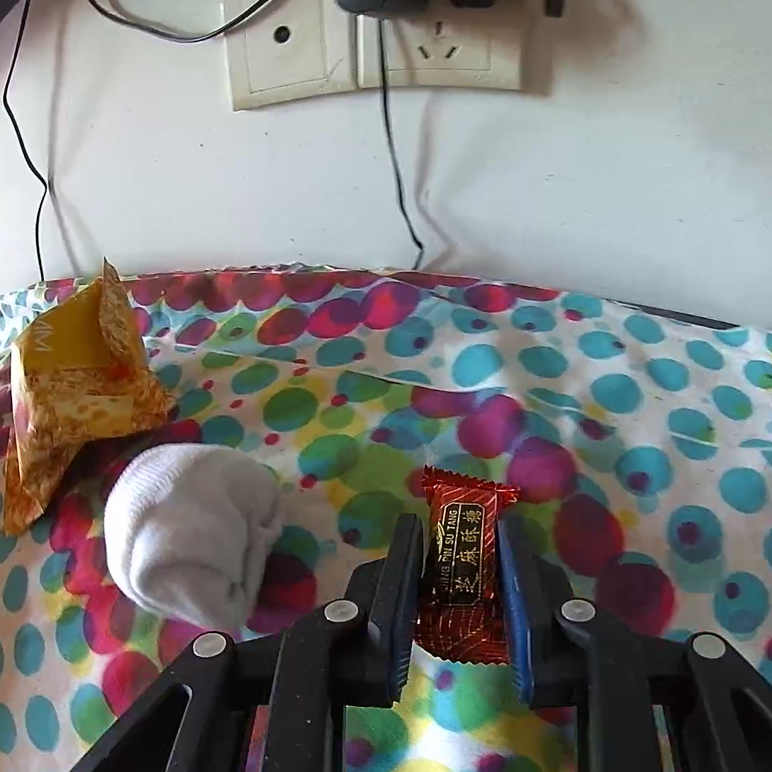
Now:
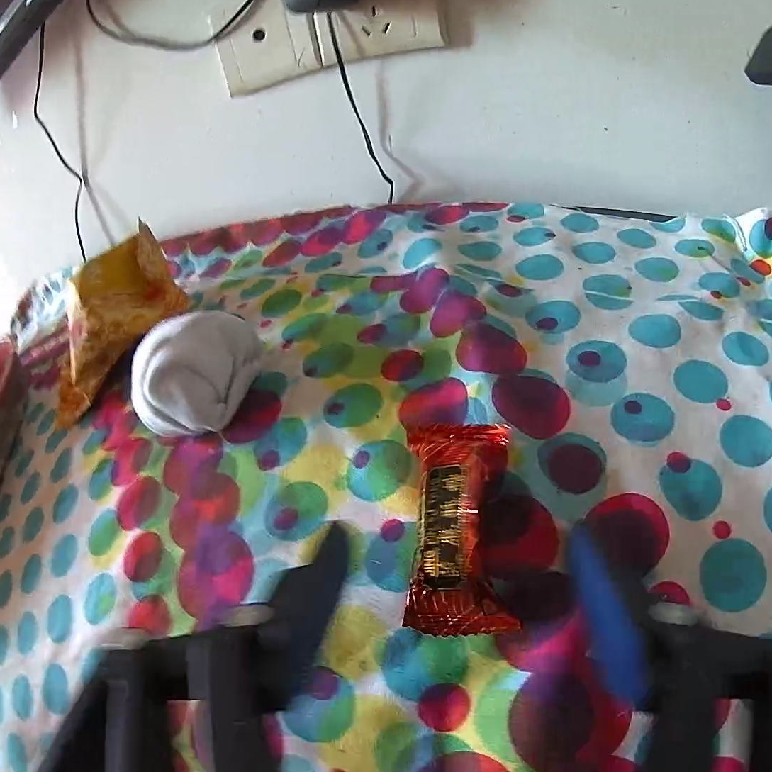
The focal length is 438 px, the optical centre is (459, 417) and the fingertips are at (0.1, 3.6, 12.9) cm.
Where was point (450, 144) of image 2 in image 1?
[499, 210]
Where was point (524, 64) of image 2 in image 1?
[607, 130]
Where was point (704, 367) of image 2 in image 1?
out of view
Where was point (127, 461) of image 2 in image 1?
[103, 619]
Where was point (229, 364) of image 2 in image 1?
[242, 532]
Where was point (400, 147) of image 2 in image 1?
[437, 205]
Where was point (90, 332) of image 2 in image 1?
[38, 426]
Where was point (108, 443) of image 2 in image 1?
[72, 581]
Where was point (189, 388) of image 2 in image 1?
[197, 587]
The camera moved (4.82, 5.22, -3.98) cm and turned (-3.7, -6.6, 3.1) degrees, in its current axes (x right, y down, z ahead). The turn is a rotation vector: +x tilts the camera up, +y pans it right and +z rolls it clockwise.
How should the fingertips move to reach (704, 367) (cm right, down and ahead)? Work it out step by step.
Match in image 1: out of view, so can't triangulate
Depth by eye ≈ 16.0 cm
Right of the camera ≈ 10.1 cm
Down from the camera ≈ -2.1 cm
Offset = (right, down, depth) − fingertips = (10.1, -2.1, 16.0) − (0.1, 3.6, 12.9) = (10.0, -5.7, 3.1) cm
Would the fingertips close on that exact spot? no
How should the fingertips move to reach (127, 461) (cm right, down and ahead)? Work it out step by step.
Match in image 1: (103, 619)
Lens distortion: too large to triangulate
Depth by eye ≈ 16.8 cm
Right of the camera ≈ -16.3 cm
Down from the camera ≈ 2.1 cm
Offset = (right, down, depth) − fingertips = (-16.3, 2.1, 16.8) − (0.1, 3.6, 12.9) = (-16.4, -1.5, 3.9) cm
Would the fingertips close on that exact spot? no
